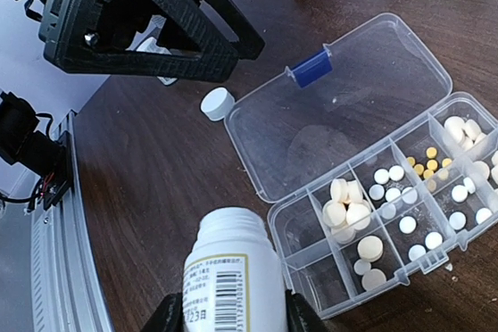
1. Should the white cap located at [218, 103] go down or up in the frame in order to reach the white bottle located at [234, 284]?
down
2. From what you can see, is the white cap located at [218, 103] narrow enough to fit between fingers opened to 0.05 m? Write 1 for yes and 0 for no.
1
3. camera-relative depth of the white bottle located at [234, 284] versus the white cap located at [218, 103]: closer or farther?
closer
